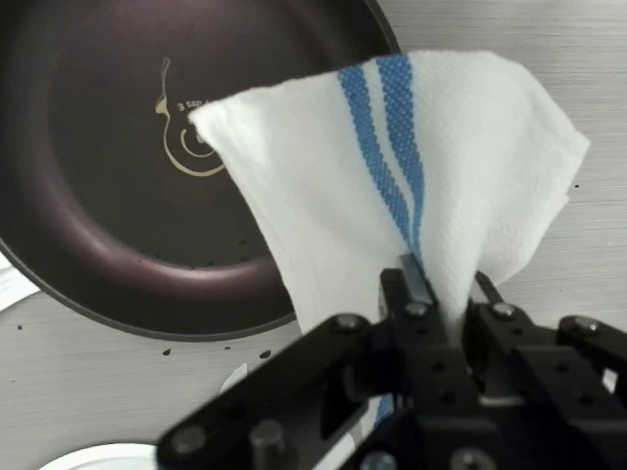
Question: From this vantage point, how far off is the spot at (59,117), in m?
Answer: The camera is 0.381 metres from the spot at (59,117).

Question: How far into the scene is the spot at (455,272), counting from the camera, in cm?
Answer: It's roughly 14.1 centimetres from the lens.

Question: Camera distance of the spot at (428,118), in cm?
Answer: 14.7 centimetres, roughly.

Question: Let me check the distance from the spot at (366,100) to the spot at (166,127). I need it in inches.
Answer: 10.7 inches or so.

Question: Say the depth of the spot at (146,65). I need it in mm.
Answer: Roughly 372 millimetres from the viewpoint.

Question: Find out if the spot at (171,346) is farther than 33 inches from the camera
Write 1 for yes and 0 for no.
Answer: 0

